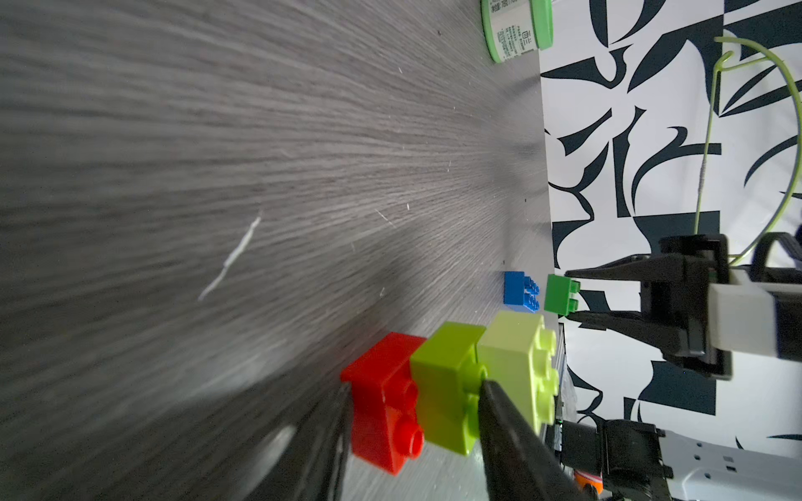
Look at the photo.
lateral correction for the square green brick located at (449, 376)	Right
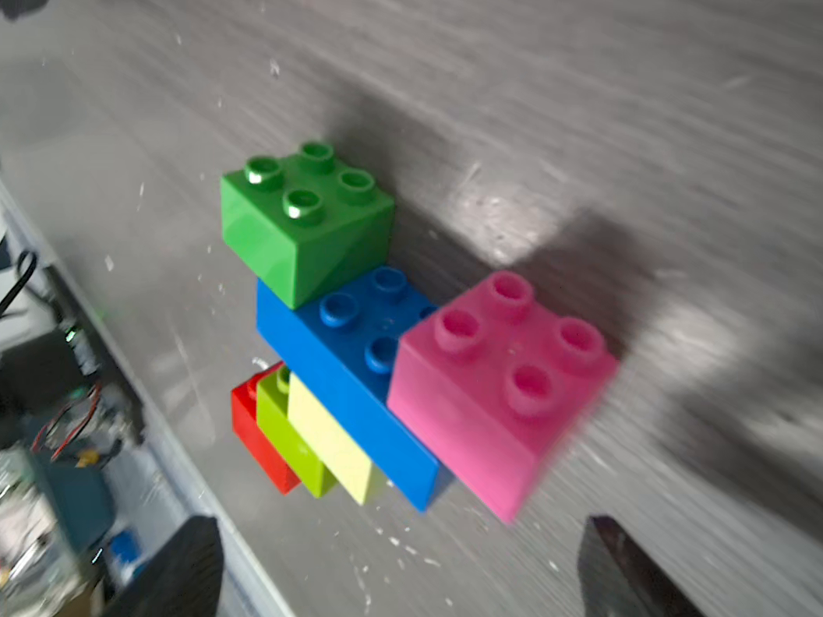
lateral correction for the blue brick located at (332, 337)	Left
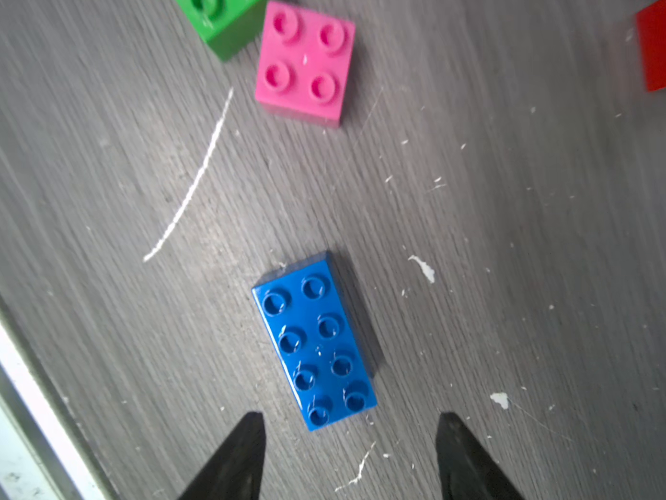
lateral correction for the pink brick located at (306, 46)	Left
